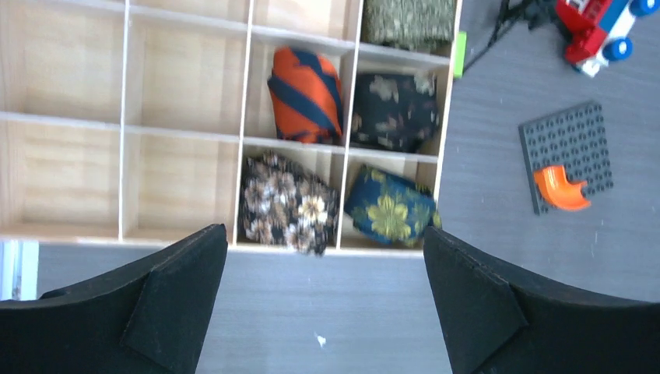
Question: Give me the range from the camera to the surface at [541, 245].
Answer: Its depth is about 48.1 cm.

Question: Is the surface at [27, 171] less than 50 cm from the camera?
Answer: Yes

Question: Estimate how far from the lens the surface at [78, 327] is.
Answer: 6.1 cm.

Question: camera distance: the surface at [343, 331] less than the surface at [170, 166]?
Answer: No

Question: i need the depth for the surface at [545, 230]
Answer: It's about 47.9 cm away.

